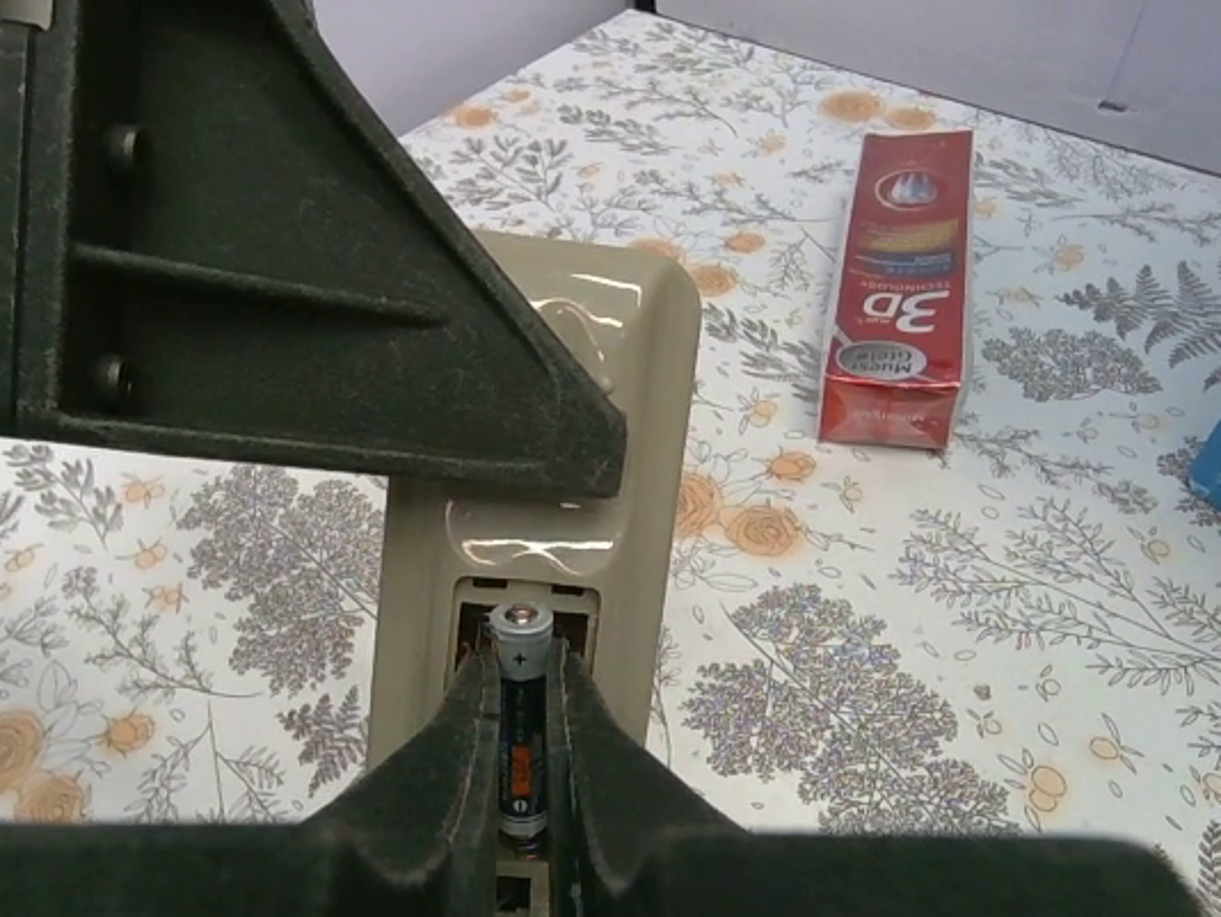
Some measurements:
Measured from the camera, the red box is 391 millimeters away.
Measured in 3D, the distance from the red box at (897, 337) to the battery at (522, 627) is 317 millimeters.
A grasp on the red box requires a jaw opening of about 55 millimeters.
